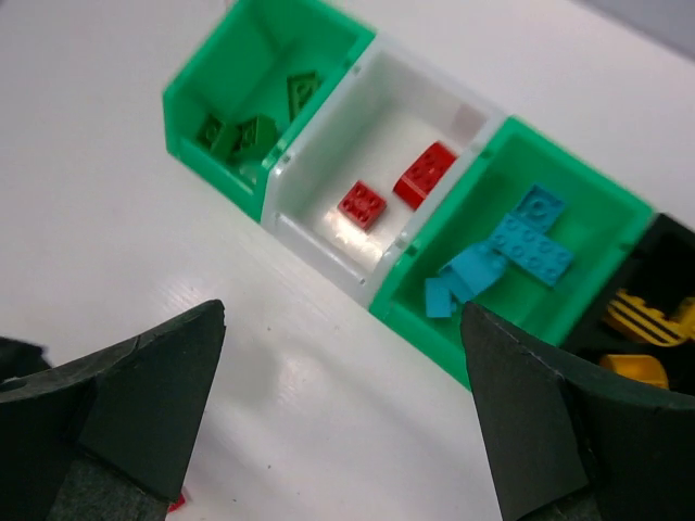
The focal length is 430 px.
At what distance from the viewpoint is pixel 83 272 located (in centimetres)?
43.0

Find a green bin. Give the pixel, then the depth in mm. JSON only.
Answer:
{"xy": [418, 317], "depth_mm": 339}

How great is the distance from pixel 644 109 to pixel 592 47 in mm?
74

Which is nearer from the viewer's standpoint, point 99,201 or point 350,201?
point 350,201

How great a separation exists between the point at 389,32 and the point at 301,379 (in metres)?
0.343

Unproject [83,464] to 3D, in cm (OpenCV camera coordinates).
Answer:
(-4.8, 3.7, 7.5)

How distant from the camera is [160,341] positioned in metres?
0.104

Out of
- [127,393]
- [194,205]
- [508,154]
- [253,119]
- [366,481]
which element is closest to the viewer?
[127,393]

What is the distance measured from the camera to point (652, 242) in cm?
28.3

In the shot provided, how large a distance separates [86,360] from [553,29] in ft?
1.484

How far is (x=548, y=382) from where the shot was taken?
3.23 inches

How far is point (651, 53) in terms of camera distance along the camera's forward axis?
0.378 meters

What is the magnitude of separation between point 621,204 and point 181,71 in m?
0.356

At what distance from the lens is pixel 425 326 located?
32.9 cm

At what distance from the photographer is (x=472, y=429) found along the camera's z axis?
358 millimetres

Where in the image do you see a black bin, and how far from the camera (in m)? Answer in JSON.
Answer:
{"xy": [662, 244], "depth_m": 0.299}

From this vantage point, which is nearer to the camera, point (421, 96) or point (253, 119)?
point (421, 96)

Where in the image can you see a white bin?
(326, 233)

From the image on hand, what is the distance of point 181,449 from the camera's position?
11.7 cm

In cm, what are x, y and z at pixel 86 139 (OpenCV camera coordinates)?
(-28.8, -12.7, 45.1)
